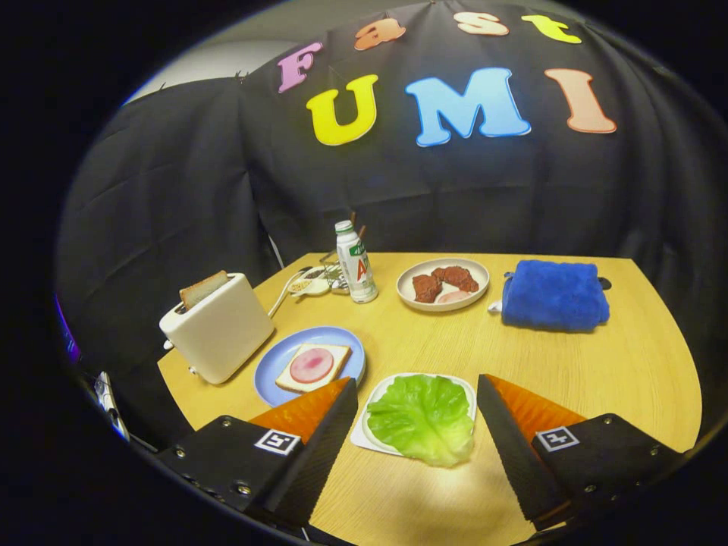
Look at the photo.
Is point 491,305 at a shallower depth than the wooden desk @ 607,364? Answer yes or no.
No
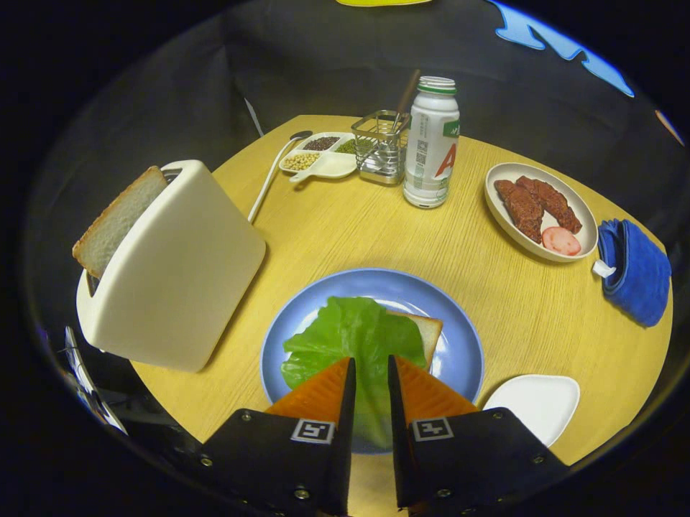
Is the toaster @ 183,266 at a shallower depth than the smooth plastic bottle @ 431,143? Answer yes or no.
Yes
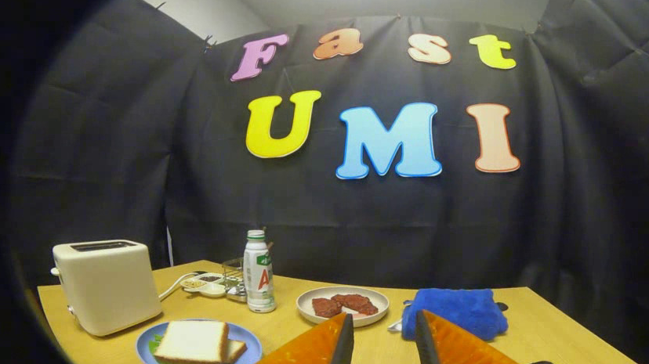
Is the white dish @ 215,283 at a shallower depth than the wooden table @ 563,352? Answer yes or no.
No
